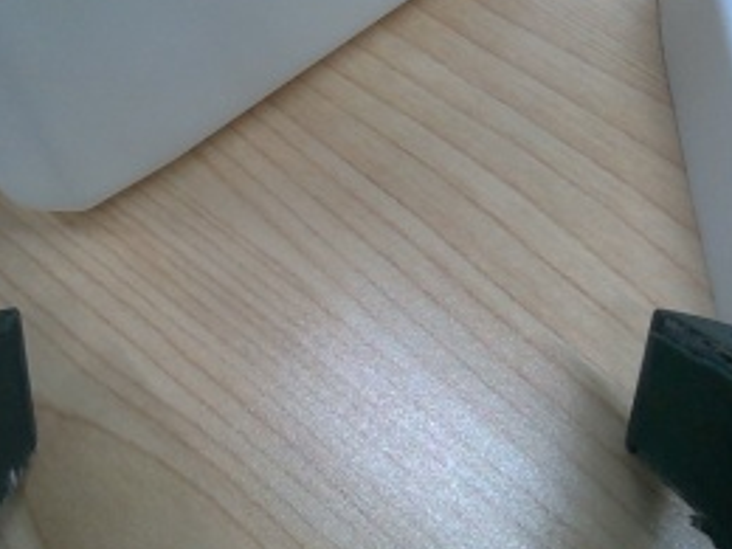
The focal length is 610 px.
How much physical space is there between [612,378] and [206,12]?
0.09 metres

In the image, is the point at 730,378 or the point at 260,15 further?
the point at 260,15

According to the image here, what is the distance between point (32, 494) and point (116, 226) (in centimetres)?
4.9

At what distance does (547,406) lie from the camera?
4.12 inches

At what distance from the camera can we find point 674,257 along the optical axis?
12.2cm

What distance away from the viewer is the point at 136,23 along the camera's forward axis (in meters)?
0.08

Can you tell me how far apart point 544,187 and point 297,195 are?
0.05 m

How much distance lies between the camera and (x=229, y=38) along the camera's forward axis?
101 millimetres

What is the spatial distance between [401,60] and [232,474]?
3.72 inches

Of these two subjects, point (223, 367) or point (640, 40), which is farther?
point (640, 40)

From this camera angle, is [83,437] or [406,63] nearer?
[83,437]

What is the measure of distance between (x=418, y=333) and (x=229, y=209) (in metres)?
0.04

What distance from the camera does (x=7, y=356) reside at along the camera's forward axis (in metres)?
0.07

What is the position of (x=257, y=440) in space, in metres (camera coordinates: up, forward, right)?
(-0.027, 0.096, -0.017)

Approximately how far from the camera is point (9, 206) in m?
0.11

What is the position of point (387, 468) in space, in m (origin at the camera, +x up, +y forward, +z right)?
(-0.030, 0.096, 0.003)

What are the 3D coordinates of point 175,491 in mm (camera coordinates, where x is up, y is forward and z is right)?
(-33, 90, -29)

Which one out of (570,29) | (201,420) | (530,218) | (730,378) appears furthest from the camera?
(570,29)

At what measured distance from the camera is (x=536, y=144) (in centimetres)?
13.1

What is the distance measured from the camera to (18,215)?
0.357ft

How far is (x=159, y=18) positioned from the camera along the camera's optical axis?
0.283 feet

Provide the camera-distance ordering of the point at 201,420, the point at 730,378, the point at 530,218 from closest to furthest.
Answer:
the point at 730,378 → the point at 201,420 → the point at 530,218
